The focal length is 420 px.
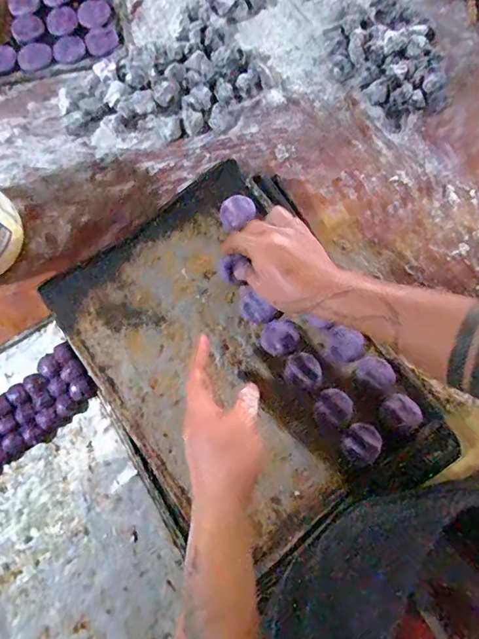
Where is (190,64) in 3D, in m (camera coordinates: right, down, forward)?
(-0.077, -0.396, 0.655)

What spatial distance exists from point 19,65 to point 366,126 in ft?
1.812

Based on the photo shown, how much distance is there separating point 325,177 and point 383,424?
1.203 feet

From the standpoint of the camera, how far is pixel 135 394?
1.704 ft

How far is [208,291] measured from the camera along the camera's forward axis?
0.554 meters

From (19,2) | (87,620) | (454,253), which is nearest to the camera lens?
(87,620)

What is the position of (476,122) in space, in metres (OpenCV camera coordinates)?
(0.354, -0.293, 0.629)

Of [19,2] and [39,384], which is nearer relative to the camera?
[39,384]

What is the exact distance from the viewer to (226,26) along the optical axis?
0.681m

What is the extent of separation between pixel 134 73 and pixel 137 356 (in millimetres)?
438

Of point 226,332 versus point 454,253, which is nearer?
point 226,332

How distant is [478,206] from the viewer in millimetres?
620

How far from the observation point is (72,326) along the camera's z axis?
1.776 ft

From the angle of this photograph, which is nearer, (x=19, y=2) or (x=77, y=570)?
(x=77, y=570)

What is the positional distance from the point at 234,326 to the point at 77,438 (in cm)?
25.0

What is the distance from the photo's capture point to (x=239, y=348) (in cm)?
54.3

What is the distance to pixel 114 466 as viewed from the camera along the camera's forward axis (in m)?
0.531

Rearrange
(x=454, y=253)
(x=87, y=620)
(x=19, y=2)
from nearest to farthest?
(x=87, y=620) < (x=454, y=253) < (x=19, y=2)

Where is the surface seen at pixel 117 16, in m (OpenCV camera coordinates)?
(-0.199, -0.492, 0.685)

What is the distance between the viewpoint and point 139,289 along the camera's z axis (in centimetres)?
55.8

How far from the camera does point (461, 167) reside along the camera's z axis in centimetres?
62.4

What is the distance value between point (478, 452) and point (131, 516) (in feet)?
1.472

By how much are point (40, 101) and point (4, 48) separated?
0.101 m
